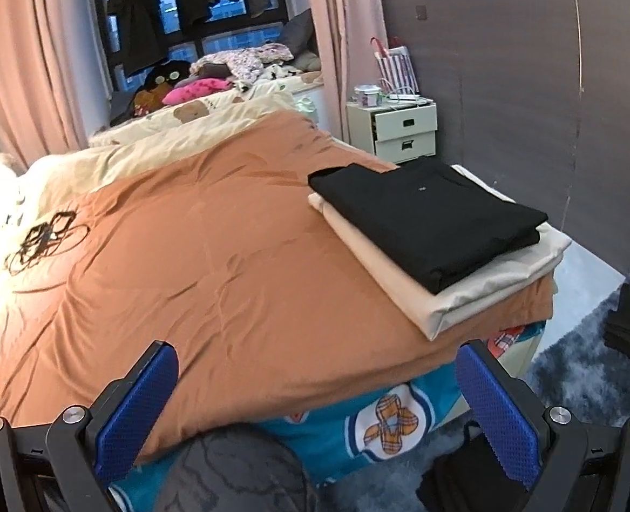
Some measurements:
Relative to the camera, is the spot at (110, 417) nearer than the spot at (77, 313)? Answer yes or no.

yes

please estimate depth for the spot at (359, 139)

1.8 m

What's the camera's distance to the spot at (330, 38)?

1.6 m

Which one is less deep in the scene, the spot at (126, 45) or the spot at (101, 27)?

the spot at (126, 45)

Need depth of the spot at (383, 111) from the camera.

1.6 m

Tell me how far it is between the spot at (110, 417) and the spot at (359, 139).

1.9 m

